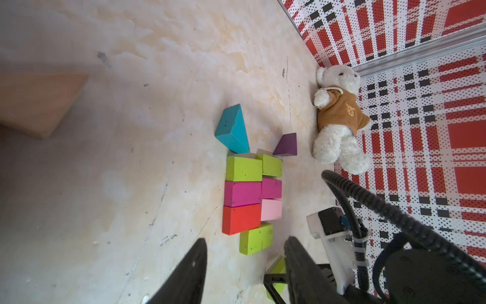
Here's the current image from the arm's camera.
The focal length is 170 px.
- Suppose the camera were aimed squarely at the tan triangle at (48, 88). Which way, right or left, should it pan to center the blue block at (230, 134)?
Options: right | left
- right
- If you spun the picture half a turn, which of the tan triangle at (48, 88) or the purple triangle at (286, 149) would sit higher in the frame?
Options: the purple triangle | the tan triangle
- the purple triangle
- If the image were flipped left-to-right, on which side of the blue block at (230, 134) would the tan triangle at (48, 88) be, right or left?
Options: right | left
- right
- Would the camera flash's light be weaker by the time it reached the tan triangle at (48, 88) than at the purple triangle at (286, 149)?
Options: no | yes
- no
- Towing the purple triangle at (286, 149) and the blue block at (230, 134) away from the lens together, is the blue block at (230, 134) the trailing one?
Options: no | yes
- yes
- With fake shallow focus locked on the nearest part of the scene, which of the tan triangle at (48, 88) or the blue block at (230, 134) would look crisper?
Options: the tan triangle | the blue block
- the tan triangle
